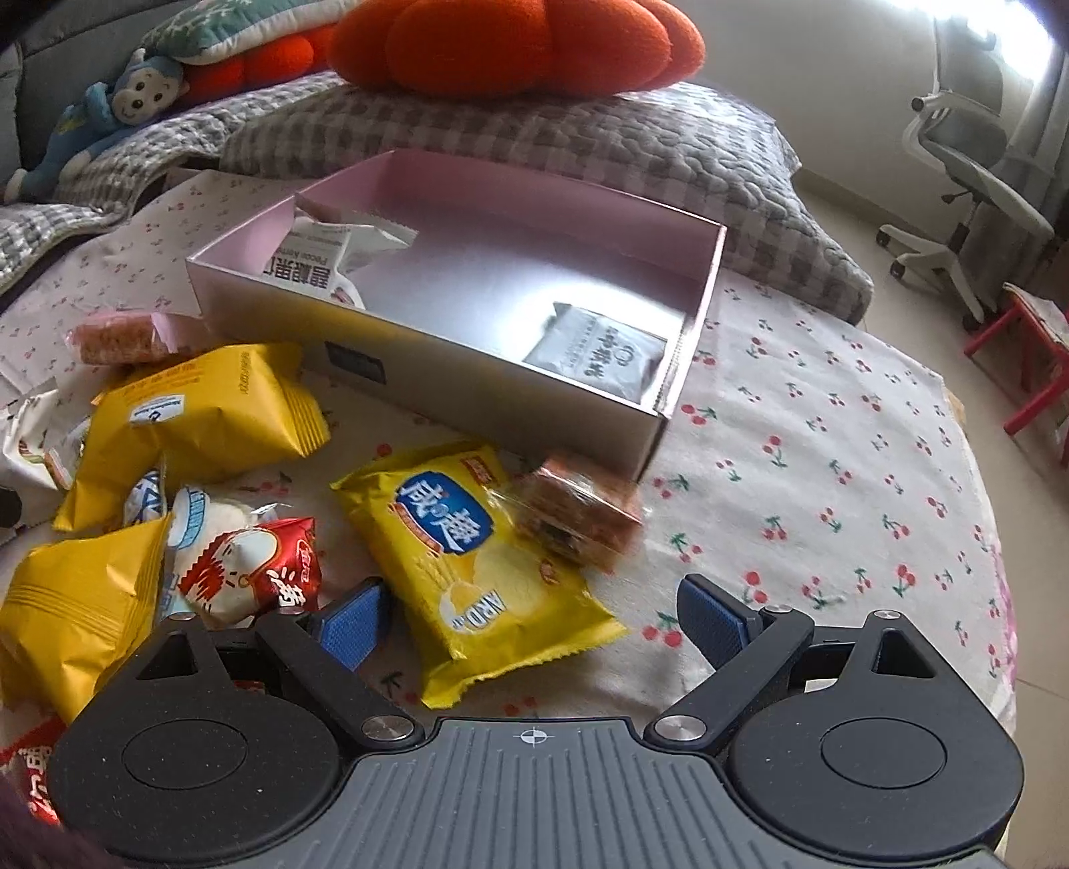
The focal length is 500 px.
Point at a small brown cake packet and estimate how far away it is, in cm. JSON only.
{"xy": [574, 515], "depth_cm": 14.8}
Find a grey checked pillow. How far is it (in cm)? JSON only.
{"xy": [534, 140], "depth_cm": 33.1}
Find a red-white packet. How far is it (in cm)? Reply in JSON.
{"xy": [246, 569], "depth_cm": 12.2}
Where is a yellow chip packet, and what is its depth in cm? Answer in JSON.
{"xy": [467, 561], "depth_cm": 14.3}
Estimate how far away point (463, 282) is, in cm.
27.5
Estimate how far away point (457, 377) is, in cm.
18.0
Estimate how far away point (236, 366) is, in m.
0.16
